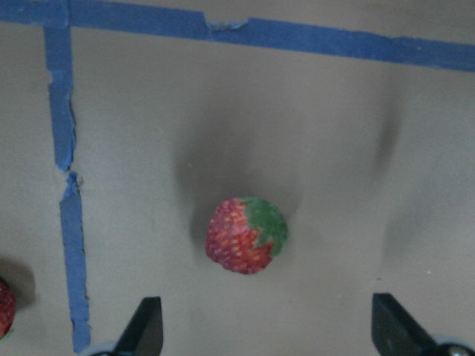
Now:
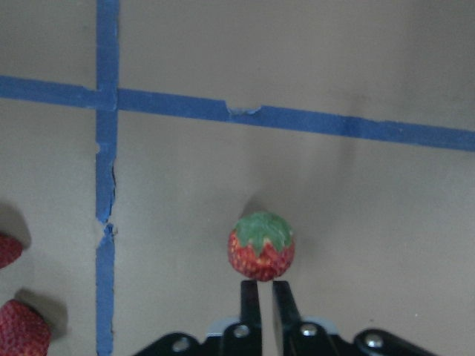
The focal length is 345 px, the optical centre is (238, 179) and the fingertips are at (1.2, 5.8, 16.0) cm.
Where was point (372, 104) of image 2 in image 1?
[385, 15]
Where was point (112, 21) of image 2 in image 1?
out of view
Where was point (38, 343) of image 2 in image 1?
[1, 312]
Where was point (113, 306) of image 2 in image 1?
[86, 269]
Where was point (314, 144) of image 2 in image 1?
[313, 69]
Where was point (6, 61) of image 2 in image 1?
out of view
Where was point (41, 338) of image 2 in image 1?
[4, 306]
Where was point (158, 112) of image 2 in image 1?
[120, 29]
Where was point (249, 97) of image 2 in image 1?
[233, 7]
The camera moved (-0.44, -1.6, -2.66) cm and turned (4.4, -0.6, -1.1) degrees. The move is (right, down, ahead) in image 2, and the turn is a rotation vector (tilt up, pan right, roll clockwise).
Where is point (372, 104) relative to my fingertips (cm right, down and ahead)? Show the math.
Same point in image 1: (385, 15)
Lens distortion: small
With the camera's turn undone = (385, 15) rotated by (-4.4, 0.6, 1.1) degrees = (387, 49)
Shift in y = 49 - 104 = -55 px
Pixels from centre = 49 - 179 = -130 px
Depth = (focal length × move down - pixels from centre × move ahead) / shift = (345 × (-1.6) - (-130) × (-2.66)) / (-55) = (-552 - 345.8) / (-55) = -897.8 / (-55) = 16.3 cm
Right of the camera = (x - centre x) × depth / focal length = (372 - 238) × 16.3 / 345 = 6.3 cm
Down from the camera = (y - centre y) × depth / focal length = (104 - 179) × 16.3 / 345 = -3.5 cm
From the fingertips = (right, down, depth) - fingertips = (6.3, -3.5, 16.3) - (1.2, 5.8, 16.0) = (5.1, -9.3, 0.3) cm
Would closing now pinch that exact spot? no
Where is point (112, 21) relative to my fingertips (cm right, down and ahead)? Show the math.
Same point in image 1: out of view, so can't triangulate
Estimated depth ≈ 14.6 cm
Right of the camera = (x - centre x) × depth / focal length = (112 - 238) × 14.6 / 345 = -5.3 cm
Down from the camera = (y - centre y) × depth / focal length = (21 - 179) × 14.6 / 345 = -6.7 cm
From the fingertips = (right, down, depth) - fingertips = (-5.3, -6.7, 14.6) - (1.2, 5.8, 16.0) = (-6.5, -12.5, -1.4) cm
Would closing now pinch that exact spot? no
